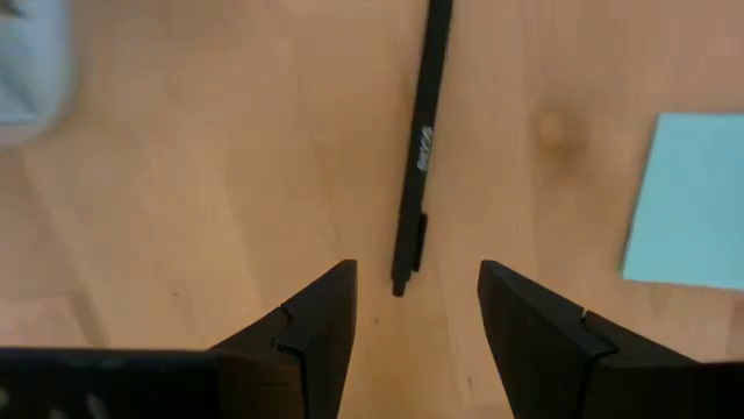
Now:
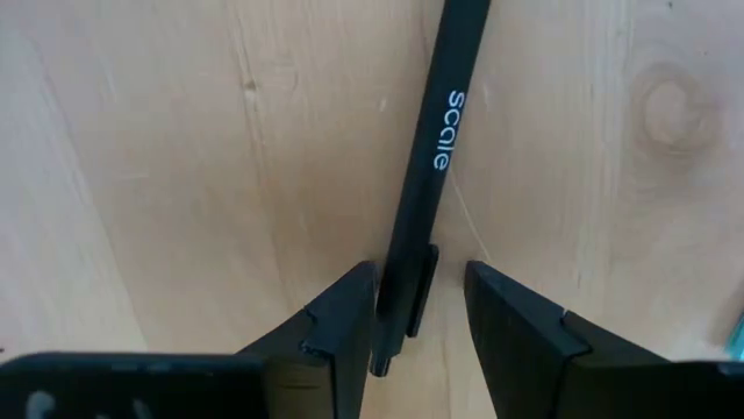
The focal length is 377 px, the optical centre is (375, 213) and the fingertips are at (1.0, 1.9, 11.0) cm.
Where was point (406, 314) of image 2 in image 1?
[411, 257]
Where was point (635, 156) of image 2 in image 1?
[538, 155]
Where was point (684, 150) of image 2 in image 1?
[566, 150]
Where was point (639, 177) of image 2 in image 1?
[543, 167]
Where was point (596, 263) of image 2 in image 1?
[526, 222]
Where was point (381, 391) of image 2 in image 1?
[400, 308]
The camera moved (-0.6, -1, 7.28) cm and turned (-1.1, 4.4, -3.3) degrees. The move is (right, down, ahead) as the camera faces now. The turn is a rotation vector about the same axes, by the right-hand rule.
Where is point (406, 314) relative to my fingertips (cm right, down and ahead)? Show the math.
In image 1: (411, 257)
Lens distortion: small
With the camera's turn undone = (411, 257) rotated by (1.1, -4.4, 3.3) degrees = (380, 251)
Parallax in y = 251 - 314 = -63 px
Pixels from centre = 251 - 213 = 38 px
Depth = (focal length * move down - pixels from centre * move ahead) / parallax = (377 * (-1) - 38 * 7.28) / (-63) = (-377 - 276.64) / (-63) = -653.64 / (-63) = 10.4 cm
Right of the camera = (x - centre x) * depth / focal length = (406 - 375) * 10.4 / 377 = 0.9 cm
Down from the camera = (y - centre y) * depth / focal length = (314 - 213) * 10.4 / 377 = 2.8 cm
From the fingertips = (right, down, depth) - fingertips = (0.9, 2.8, 10.4) - (1.0, 1.9, 11.0) = (-0.1, 0.9, -0.6) cm
Between the fingers? yes
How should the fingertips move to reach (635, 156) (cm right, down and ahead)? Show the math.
In image 1: (538, 155)
Lens distortion: small
With the camera's turn undone = (538, 155) rotated by (1.1, -4.4, 3.3) degrees = (508, 158)
Parallax in x = 508 - 635 = -127 px
Pixels from centre = 508 - 375 = 133 px
Depth = (focal length * move right - pixels from centre * move ahead) / parallax = (377 * (-0.6) - 133 * 7.28) / (-127) = (-226.2 - 968.24) / (-127) = -1194.44 / (-127) = 9.4 cm
Right of the camera = (x - centre x) * depth / focal length = (635 - 375) * 9.4 / 377 = 6.5 cm
Down from the camera = (y - centre y) * depth / focal length = (156 - 213) * 9.4 / 377 = -1.4 cm
From the fingertips = (right, down, depth) - fingertips = (6.5, -1.4, 9.4) - (1.0, 1.9, 11.0) = (5.5, -3.3, -1.6) cm
Between the fingers? no
